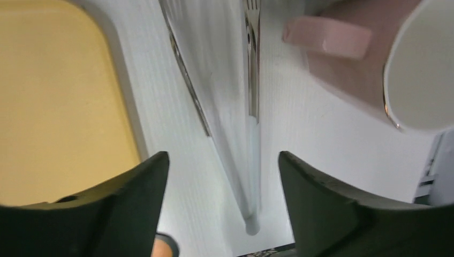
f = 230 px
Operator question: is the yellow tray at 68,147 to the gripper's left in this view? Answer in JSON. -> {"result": true}
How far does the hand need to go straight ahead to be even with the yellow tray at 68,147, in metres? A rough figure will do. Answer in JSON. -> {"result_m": 0.04}
